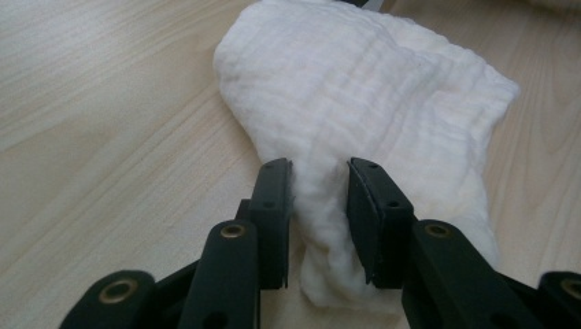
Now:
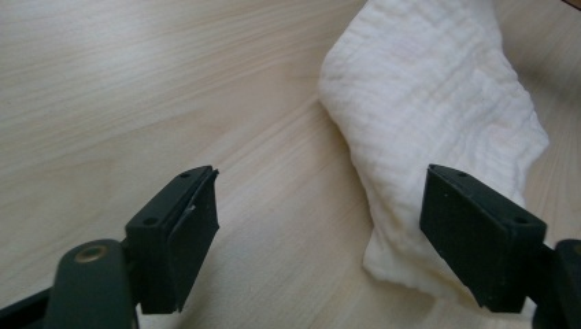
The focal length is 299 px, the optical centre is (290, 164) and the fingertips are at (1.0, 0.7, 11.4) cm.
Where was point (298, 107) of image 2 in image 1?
[204, 90]
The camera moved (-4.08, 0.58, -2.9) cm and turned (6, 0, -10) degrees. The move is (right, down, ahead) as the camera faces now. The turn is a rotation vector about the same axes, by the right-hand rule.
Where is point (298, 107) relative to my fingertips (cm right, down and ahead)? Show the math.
Same point in image 1: (204, 90)
Lens distortion: small
With the camera's turn undone = (204, 90) rotated by (-6, 0, 10) degrees = (217, 109)
Shift in x = 217 − 298 = -81 px
Pixels from centre = 217 − 290 = -73 px
Depth = (focal length × move right − pixels from centre × move ahead) ÷ shift = (299 × (-4.08) − (-73) × (-2.9)) ÷ (-81) = (-1219.92 − 211.7) ÷ (-81) = -1431.62 ÷ (-81) = 17.7 cm
Right of the camera = (x − centre x) × depth ÷ focal length = (298 − 290) × 17.7 ÷ 299 = 0.5 cm
Down from the camera = (y − centre y) × depth ÷ focal length = (107 − 164) × 17.7 ÷ 299 = -3.4 cm
From the fingertips = (right, down, depth) − fingertips = (0.5, -3.4, 17.7) − (1.0, 0.7, 11.4) = (-0.5, -4.1, 6.3) cm
Is that point where the fingertips would close? no
